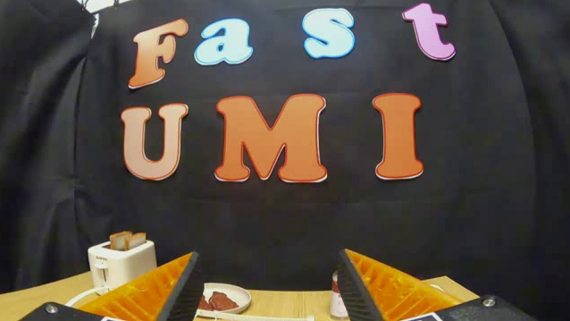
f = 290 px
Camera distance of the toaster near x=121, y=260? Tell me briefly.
About 21.9 inches.
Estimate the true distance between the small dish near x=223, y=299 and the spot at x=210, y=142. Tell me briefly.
Close to 20.8 inches.
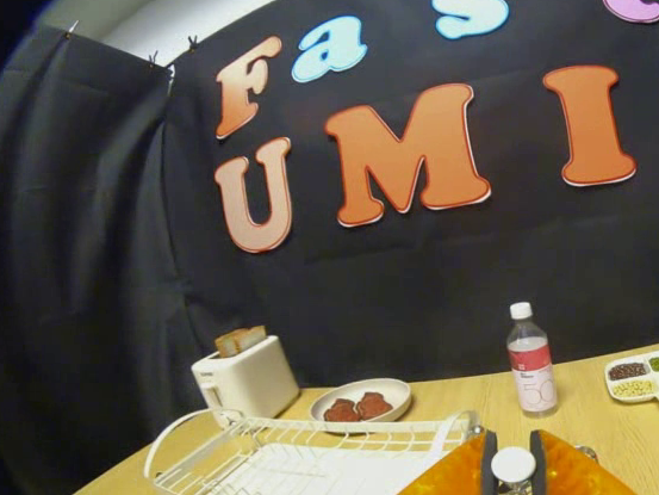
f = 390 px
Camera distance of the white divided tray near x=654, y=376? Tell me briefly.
About 14.6 inches.
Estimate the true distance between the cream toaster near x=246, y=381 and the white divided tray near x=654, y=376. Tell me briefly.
Close to 26.6 inches.
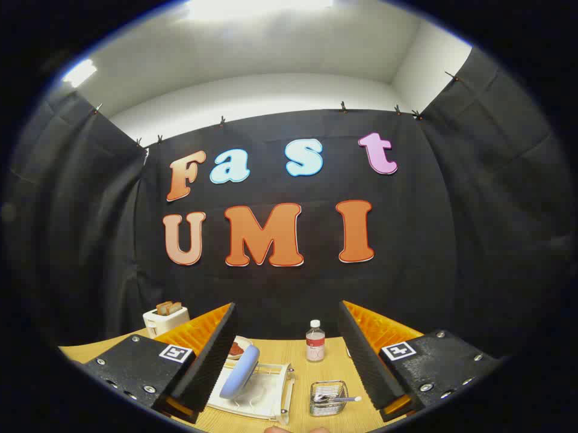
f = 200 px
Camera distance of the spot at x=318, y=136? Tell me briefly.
About 36.6 inches.
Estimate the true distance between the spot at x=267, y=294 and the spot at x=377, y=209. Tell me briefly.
Close to 24.5 inches.
